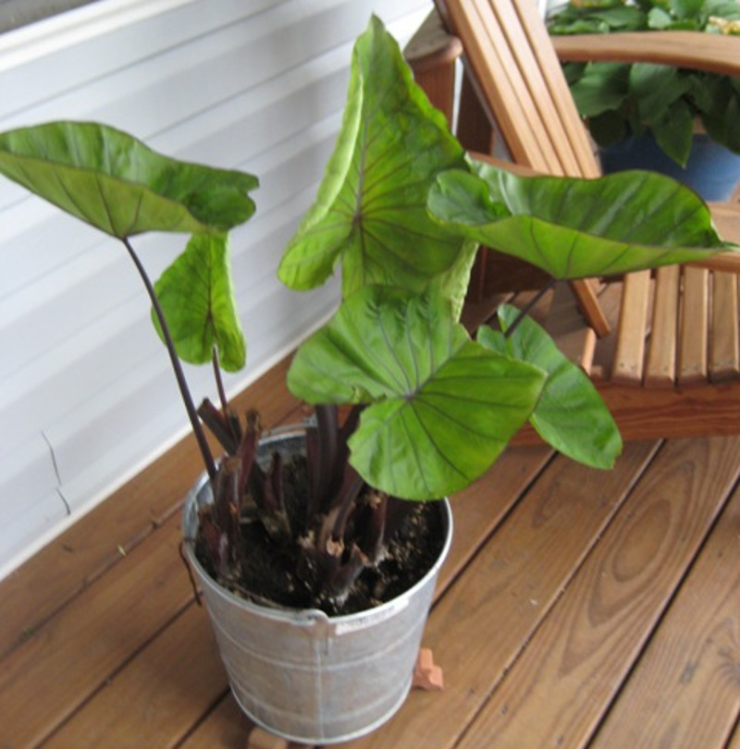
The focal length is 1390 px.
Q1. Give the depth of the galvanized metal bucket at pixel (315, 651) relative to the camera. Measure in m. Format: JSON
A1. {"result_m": 1.51}

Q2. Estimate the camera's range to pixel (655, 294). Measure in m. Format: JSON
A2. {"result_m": 2.14}

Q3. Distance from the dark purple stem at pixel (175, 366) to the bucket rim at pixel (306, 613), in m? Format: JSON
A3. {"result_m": 0.30}

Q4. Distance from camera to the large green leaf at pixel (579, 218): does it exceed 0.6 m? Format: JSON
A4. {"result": true}

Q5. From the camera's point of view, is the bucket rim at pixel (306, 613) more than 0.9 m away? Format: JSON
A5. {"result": true}

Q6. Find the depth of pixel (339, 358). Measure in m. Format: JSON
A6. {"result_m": 1.35}

